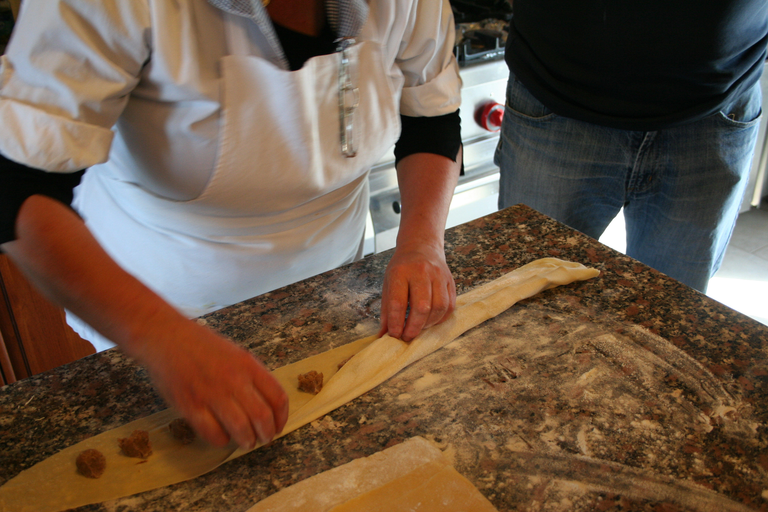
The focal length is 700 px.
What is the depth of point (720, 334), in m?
0.842
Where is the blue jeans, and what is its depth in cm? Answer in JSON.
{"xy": [635, 178], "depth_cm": 117.2}
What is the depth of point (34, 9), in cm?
67.3
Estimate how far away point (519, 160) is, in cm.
124.4
